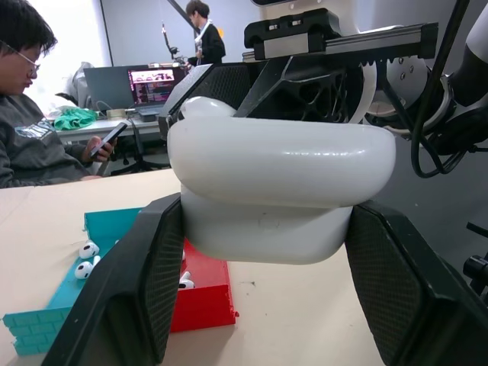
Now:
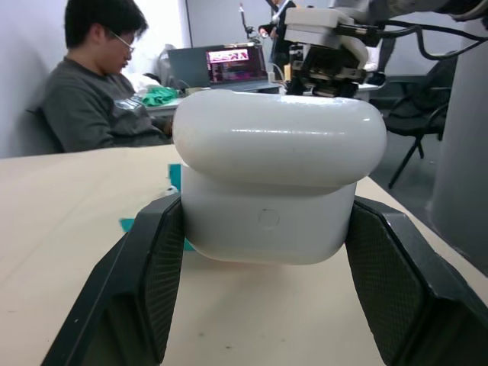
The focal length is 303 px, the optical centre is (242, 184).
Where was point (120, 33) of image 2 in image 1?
[20, 48]
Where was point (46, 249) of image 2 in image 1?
out of view
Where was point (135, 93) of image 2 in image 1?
[43, 117]
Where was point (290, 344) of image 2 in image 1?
out of view
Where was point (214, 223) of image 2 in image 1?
moved
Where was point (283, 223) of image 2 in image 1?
moved
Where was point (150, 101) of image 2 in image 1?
[65, 124]
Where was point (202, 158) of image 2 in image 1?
moved
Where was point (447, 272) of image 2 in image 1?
on the gripper
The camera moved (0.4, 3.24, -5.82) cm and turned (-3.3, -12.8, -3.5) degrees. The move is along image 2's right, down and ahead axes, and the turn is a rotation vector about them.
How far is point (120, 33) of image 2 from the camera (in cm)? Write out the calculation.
In image 1: (20, 48)
Lens distortion: small
Corrected for the turn = (20, 48) rotated by (3.3, 12.8, 3.5) degrees = (114, 34)
Shift in x = 114 - 120 = -6 px, too small to triangulate
Depth ≈ 92.1 cm
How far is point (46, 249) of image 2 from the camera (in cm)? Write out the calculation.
In image 1: out of view, so can't triangulate
Depth ≈ 34.5 cm
